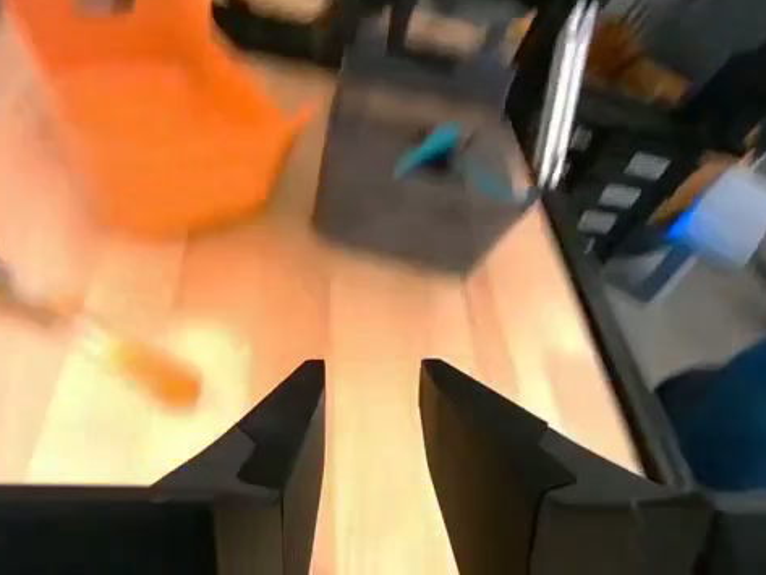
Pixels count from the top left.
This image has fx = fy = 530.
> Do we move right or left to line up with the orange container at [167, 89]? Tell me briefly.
Should be left.
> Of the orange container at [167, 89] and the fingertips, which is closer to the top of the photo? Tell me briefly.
The orange container at [167, 89] is closer to the top edge than the fingertips.
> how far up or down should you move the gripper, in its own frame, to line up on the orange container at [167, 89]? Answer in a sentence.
That's 63 millimetres up, gripper frame.
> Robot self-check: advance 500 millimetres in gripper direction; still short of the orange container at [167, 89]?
Nope
